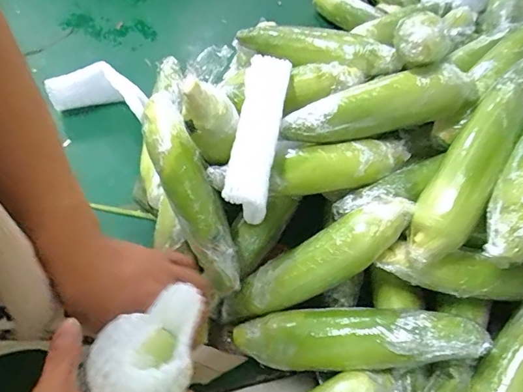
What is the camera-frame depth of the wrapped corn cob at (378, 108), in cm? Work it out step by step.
Edge pixels: (280, 131), (475, 84)
Real span across the line of sight ≈ 21.4 cm
Span in pixels = √((475 - 280)² + (131 - 84)²) = 201 px
Focal length ≈ 430 px
Depth = focal length · real span / span in pixels = 430 · 21.4 / 201 = 45.8 cm
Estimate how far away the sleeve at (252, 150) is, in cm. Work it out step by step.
Edge pixels: (274, 57), (245, 222)
Real span across the line of sight ≈ 18.0 cm
Span in pixels = √((274 - 245)² + (222 - 57)²) = 168 px
Depth = focal length · real span / span in pixels = 430 · 18.0 / 168 = 46.1 cm
